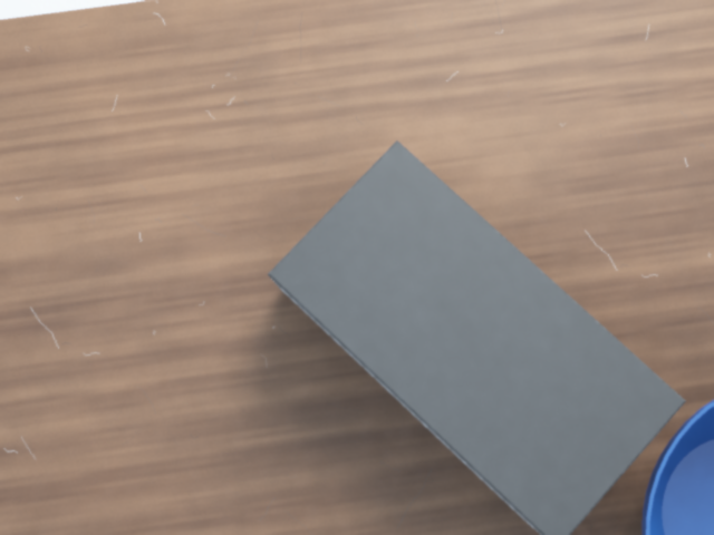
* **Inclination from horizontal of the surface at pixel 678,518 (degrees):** 0
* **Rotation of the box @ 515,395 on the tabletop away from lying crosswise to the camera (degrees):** 43
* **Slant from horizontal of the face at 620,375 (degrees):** 0
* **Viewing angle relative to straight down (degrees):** 8
